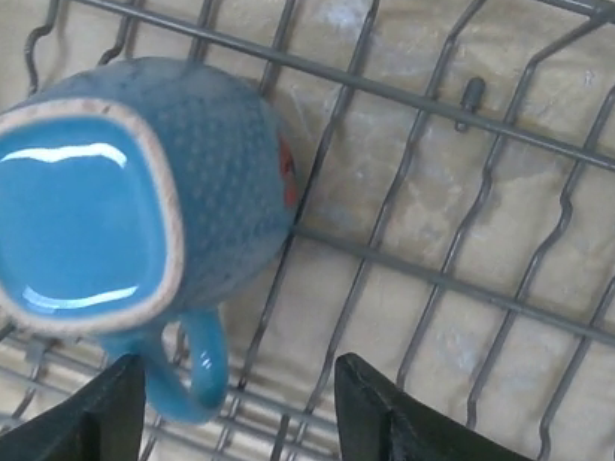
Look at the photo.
Q: Is the gripper pointing at the blue handle tightly enough, meaning within 23 millimetres?
A: no
Q: how far to the small blue handled mug from the fingertips
A: 53 millimetres
Q: What is the remaining forward travel for the fingers to reach the blue handle?
A: 8 millimetres
